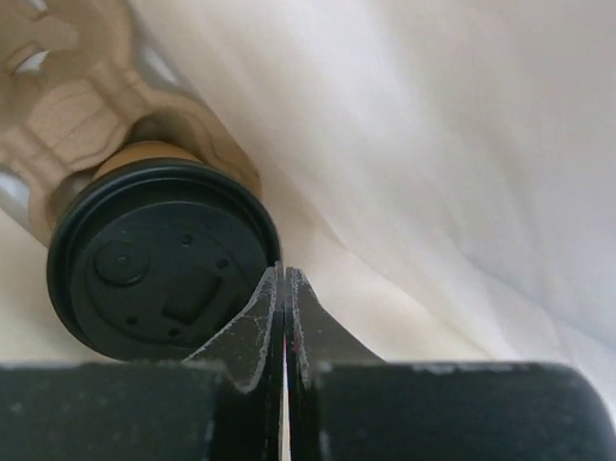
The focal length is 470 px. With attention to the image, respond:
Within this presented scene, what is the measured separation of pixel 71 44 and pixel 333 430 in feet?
0.858

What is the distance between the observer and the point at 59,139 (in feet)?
0.798

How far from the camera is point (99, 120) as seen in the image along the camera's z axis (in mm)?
250

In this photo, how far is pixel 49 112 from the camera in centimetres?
23.8

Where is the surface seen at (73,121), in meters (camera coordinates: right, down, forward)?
(-0.126, -0.059, 0.244)

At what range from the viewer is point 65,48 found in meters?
0.234

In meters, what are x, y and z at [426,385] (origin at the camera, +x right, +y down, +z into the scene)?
(0.009, 0.011, 0.034)

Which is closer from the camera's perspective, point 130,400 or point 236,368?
point 130,400

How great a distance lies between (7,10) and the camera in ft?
0.711

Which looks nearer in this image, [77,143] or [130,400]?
[130,400]

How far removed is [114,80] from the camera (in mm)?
249

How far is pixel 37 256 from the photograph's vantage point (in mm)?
260

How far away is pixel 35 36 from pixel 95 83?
0.034 meters

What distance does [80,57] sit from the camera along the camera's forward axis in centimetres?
23.8

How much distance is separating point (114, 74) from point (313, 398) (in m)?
0.254

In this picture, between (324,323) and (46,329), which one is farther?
(46,329)

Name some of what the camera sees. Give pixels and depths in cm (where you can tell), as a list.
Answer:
- moulded cardboard cup carrier (30, 110): 23.4 cm
- takeout coffee (163, 278)
